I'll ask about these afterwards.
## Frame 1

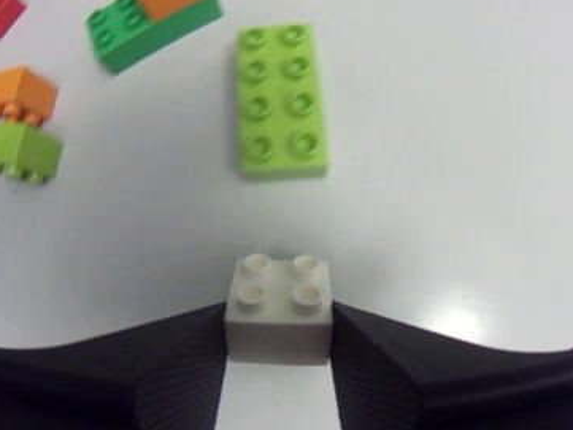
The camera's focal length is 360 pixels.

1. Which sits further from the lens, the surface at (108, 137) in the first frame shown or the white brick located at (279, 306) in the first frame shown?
the surface at (108, 137) in the first frame shown
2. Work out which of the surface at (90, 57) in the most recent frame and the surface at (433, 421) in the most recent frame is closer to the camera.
the surface at (433, 421) in the most recent frame
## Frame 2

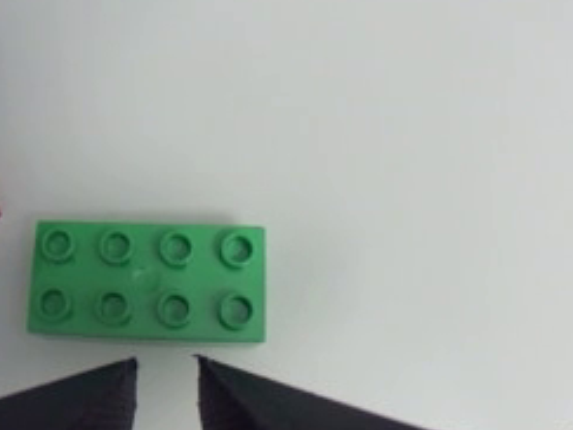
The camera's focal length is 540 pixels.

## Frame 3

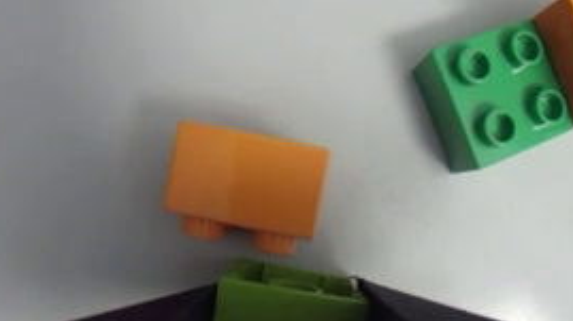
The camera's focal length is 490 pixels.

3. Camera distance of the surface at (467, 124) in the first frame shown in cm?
approximately 14 centimeters
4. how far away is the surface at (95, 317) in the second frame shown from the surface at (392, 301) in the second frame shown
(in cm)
approximately 9 centimeters
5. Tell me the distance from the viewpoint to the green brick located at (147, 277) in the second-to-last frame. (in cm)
approximately 14 centimeters
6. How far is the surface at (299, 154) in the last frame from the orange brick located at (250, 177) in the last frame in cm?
approximately 1 centimeter
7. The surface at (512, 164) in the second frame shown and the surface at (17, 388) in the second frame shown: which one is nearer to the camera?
the surface at (17, 388) in the second frame shown
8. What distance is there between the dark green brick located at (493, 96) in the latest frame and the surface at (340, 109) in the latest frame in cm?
approximately 4 centimeters
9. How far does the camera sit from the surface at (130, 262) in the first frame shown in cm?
approximately 14 centimeters
